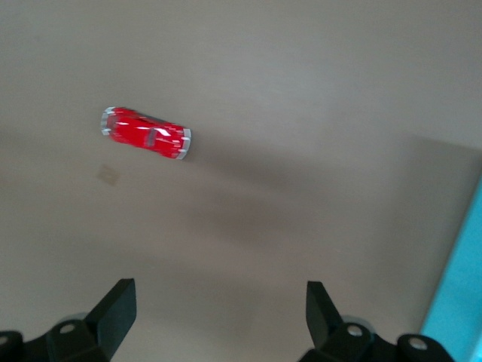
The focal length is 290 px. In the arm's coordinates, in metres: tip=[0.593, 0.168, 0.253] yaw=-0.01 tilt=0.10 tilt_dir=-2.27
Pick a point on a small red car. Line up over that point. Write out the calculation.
Small red car: at (134, 128)
Where the gripper would land: (244, 190)
Offset right in the image ≈ -0.137 m
Offset up in the image ≈ 0.089 m
Image right, in the arm's axes = (cos(yaw), sin(yaw)) = (cos(-0.01), sin(-0.01)) = (1.000, -0.010)
Image up, in the arm's axes = (-sin(yaw), cos(yaw)) = (0.010, 1.000)
Move = offset right * image right + offset up * image up = -0.137 * (1.000, -0.010) + 0.089 * (0.010, 1.000) = (-0.136, 0.090) m
Target = tip + move = (0.593, 0.168) + (-0.136, 0.090) = (0.457, 0.258) m
Length of the move = sqrt((-0.136)^2 + 0.090^2) = 0.163 m
Lined up already (within 0.02 m)? 0.163 >= 0.02, so no
